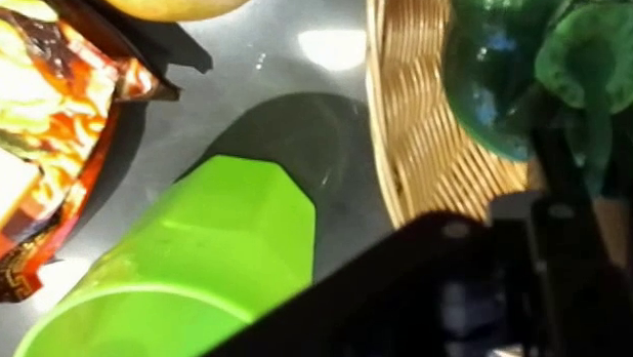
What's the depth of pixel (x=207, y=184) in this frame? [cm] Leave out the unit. 29.5
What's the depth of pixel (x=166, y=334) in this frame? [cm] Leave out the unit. 30.3
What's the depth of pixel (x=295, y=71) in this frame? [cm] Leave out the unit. 30.5
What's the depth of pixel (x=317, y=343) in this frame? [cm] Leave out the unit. 9.7
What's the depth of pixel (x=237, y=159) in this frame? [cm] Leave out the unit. 32.1
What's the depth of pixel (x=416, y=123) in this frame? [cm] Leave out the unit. 26.7
